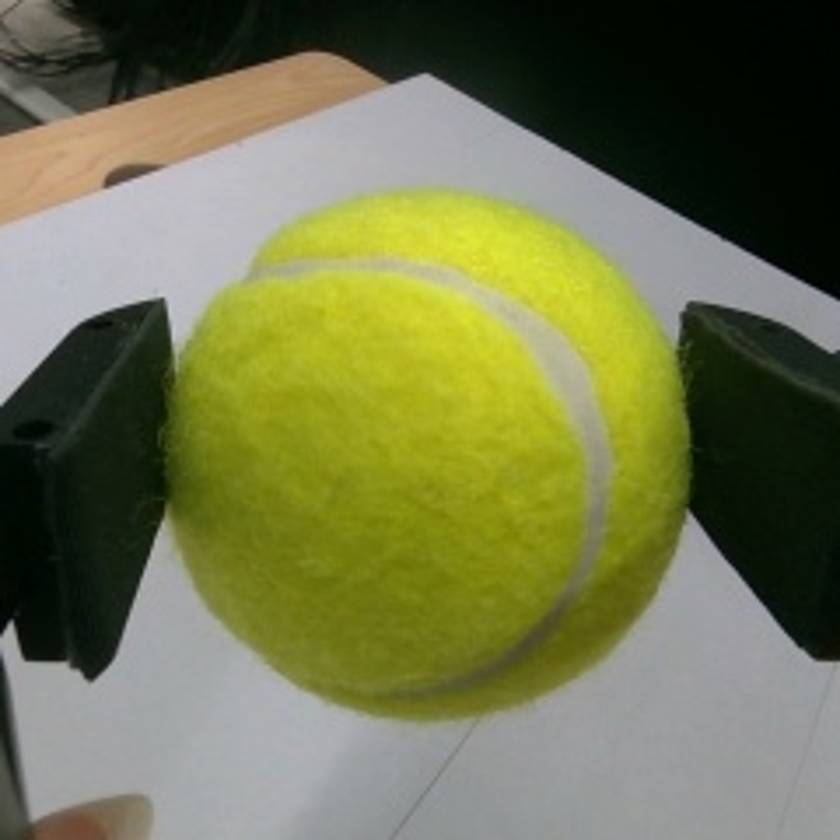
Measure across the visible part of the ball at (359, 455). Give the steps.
Actual span: about 6.7 cm
Edges: (169, 455), (687, 455)
Span in pixels = 687 - 169 = 518 px
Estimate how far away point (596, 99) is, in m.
1.092
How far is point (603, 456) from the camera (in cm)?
8.6
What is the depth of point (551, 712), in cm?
25.0
